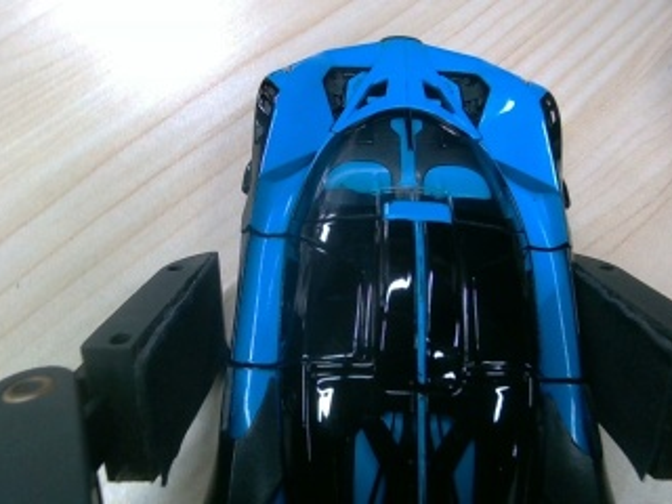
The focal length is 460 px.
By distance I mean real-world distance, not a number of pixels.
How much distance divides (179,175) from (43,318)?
0.047 meters

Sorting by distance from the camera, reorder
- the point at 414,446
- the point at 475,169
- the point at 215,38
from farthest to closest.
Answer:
the point at 215,38 → the point at 475,169 → the point at 414,446

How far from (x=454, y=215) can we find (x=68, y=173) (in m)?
0.103

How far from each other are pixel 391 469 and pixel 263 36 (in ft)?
0.419

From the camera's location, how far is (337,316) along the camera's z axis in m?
0.070

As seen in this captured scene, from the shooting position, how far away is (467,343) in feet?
0.222

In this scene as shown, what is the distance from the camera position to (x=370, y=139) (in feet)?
0.277

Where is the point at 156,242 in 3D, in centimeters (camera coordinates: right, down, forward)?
(-4.5, -0.2, 11.4)

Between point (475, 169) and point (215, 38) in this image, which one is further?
point (215, 38)

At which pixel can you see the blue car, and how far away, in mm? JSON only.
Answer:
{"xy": [410, 261], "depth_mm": 71}

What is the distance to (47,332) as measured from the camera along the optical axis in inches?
4.14

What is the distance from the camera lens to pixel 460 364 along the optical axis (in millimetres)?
66

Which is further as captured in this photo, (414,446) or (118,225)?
(118,225)

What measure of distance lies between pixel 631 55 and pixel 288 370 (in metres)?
0.142

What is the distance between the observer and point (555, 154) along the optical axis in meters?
0.085

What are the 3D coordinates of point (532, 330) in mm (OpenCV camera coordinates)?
(31, 12, 71)

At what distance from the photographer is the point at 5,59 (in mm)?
137

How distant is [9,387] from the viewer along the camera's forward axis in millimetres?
58
